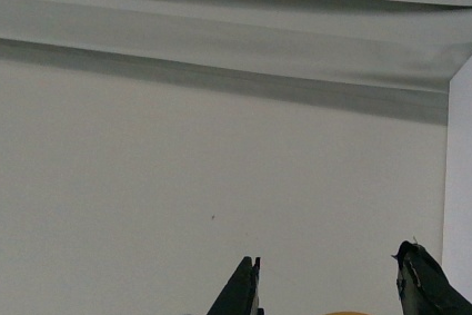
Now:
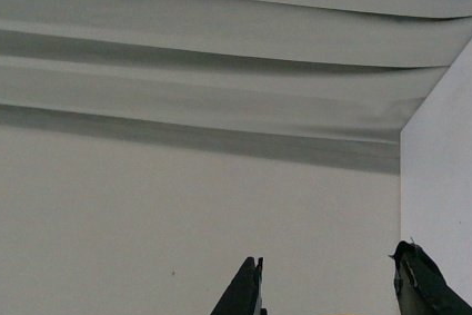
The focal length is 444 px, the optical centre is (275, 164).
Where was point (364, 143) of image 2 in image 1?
[410, 92]
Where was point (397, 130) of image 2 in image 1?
[446, 79]
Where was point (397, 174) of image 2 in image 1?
[444, 126]
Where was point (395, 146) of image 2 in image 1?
[444, 96]
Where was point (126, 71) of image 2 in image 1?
[168, 8]
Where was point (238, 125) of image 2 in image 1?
[279, 70]
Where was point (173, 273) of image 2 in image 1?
[212, 218]
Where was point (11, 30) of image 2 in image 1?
out of view
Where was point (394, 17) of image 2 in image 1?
out of view
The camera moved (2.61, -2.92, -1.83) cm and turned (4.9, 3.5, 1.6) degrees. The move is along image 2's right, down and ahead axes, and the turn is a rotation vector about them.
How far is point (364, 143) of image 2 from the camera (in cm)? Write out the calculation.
Match in image 1: (410, 92)
Lens distortion: small
Corrected for the turn = (410, 92) rotated by (-4.9, -3.5, -1.6) degrees = (378, 128)
Shift in y = 128 - 143 = -15 px
Pixels from centre = 128 - 164 = -36 px
Depth = (focal length * move down - pixels from centre * move ahead) / shift = (444 * (-2.92) - (-36) * (-1.83)) / (-15) = (-1296.48 - 65.88) / (-15) = -1362.36 / (-15) = 90.8 cm
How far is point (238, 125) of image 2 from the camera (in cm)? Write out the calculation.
Match in image 1: (279, 70)
Lens distortion: small
Corrected for the turn = (279, 70) rotated by (-4.9, -3.5, -1.6) degrees = (250, 109)
Shift in y = 109 - 125 = -16 px
Pixels from centre = 109 - 164 = -55 px
Depth = (focal length * move down - pixels from centre * move ahead) / shift = (444 * (-2.92) - (-55) * (-1.83)) / (-16) = (-1296.48 - 100.65) / (-16) = -1397.13 / (-16) = 87.3 cm
